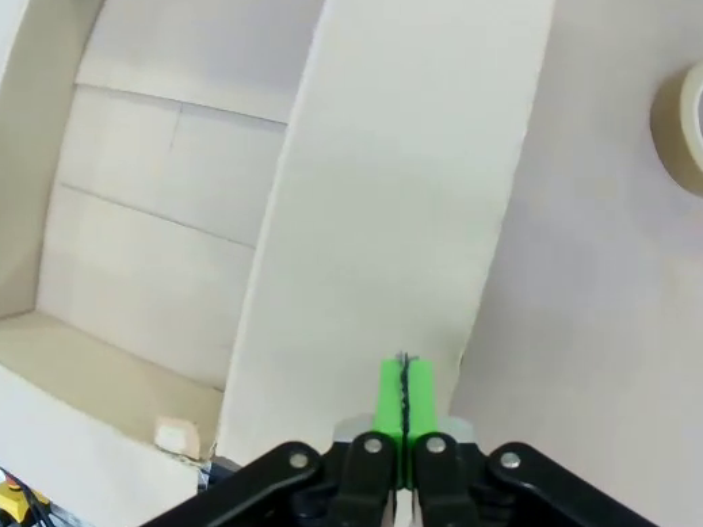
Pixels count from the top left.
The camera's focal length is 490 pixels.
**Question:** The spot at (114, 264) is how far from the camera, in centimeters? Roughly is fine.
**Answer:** about 39 cm

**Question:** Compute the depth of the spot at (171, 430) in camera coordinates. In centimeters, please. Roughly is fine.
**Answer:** about 28 cm

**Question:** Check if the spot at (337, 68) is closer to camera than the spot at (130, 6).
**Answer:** yes

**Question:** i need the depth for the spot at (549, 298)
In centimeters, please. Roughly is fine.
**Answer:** about 34 cm

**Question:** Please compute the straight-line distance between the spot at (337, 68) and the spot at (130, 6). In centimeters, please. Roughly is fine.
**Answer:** about 26 cm

